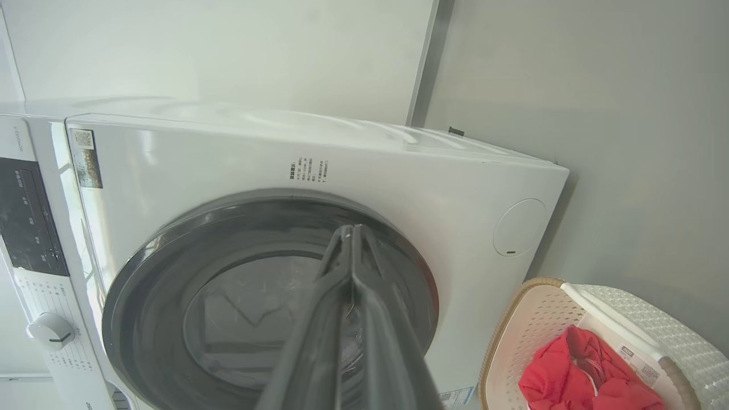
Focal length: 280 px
Judge whether the basket @ 530,324 lies more than 300 millimetres away from the camera. Yes or no?
Answer:
yes
From the camera's point of view, is the spot at pixel 477,347 or the spot at pixel 609,262 farther away?
Answer:
The spot at pixel 477,347 is the farther one.
What's the z-distance of the spot at pixel 128,169 from the camera?
Answer:
Somewhere near 318 millimetres.
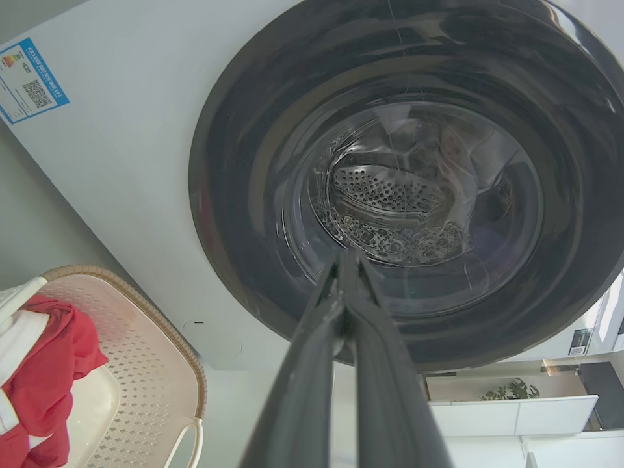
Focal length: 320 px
Judge whether the spot at pixel 609,84 lies more than 120 millimetres away from the camera. Yes or no?
Answer:
yes
What's the z-distance of the spot at pixel 464,18 from the camera?
Answer:
Somewhere near 248 millimetres.
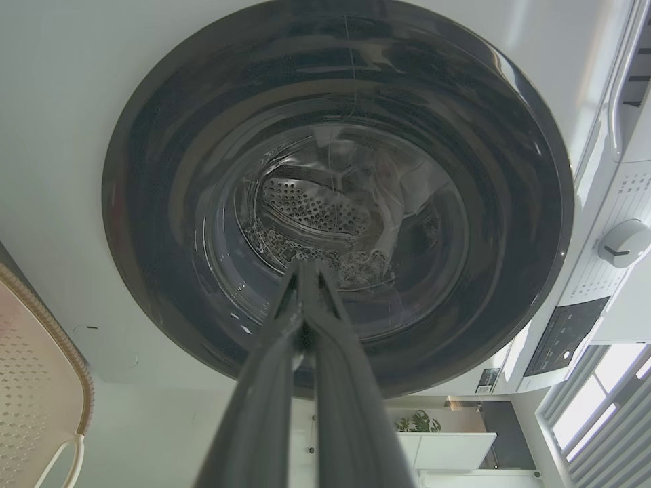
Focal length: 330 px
Judge whether the spot at pixel 561,193 lies more than 800 millimetres away from the camera. Yes or no?
Answer:
no
What's the z-distance of the basket @ 23,379 from the camera?
Answer:
Somewhere near 382 millimetres.
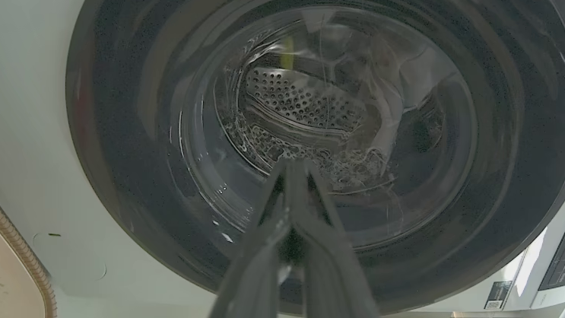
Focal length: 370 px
Judge whether the spot at pixel 553,200 lies more than 730 millimetres away from the camera. Yes or no?
Answer:
no
What's the z-distance of the spot at pixel 544,92 from the camera?
Answer:
Somewhere near 317 millimetres.
